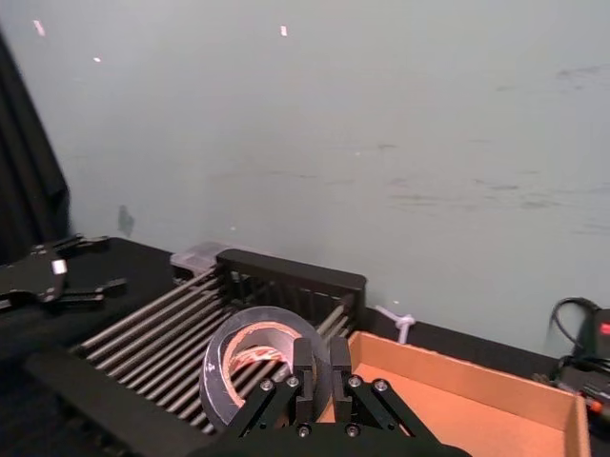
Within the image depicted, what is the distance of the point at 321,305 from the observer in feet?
1.47

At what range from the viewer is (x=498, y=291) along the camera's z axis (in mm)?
418

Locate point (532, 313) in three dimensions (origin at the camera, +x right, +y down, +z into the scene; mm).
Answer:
(245, 87, 405)

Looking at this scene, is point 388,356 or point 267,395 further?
point 388,356

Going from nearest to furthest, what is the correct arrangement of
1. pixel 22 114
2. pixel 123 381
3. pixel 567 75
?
pixel 567 75
pixel 123 381
pixel 22 114

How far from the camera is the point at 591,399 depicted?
308 millimetres

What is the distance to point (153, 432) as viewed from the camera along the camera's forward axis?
243 mm

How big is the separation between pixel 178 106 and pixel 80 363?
447 millimetres

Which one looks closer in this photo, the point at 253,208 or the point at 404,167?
the point at 404,167

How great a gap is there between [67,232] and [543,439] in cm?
117.7

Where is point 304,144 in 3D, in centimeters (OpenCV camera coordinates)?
(-0.4, -12.0, 50.3)

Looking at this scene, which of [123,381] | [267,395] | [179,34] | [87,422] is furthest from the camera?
[179,34]

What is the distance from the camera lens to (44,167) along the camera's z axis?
0.94 meters

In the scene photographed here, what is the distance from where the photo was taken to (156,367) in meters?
0.41

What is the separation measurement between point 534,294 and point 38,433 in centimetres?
51.9

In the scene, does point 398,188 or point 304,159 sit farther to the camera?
point 304,159

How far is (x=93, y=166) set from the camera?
0.86 metres

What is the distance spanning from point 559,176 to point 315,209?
0.29 metres

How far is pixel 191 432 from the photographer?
240 mm

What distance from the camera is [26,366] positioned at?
0.32 meters

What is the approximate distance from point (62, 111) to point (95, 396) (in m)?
0.82

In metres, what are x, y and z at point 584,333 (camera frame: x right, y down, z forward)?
(0.270, 0.097, 0.362)

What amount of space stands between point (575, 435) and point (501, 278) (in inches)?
6.58
